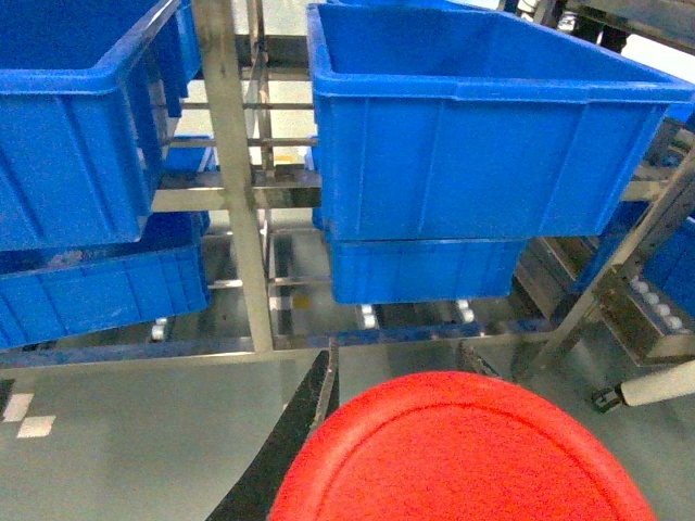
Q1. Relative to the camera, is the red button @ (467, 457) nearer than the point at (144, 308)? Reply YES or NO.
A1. YES

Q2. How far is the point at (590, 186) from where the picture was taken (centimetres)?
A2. 46cm

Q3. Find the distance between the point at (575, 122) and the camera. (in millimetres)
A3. 410mm

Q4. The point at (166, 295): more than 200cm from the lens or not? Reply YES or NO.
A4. NO

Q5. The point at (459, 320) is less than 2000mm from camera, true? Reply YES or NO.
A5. YES

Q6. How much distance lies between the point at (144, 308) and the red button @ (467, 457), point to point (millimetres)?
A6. 936mm

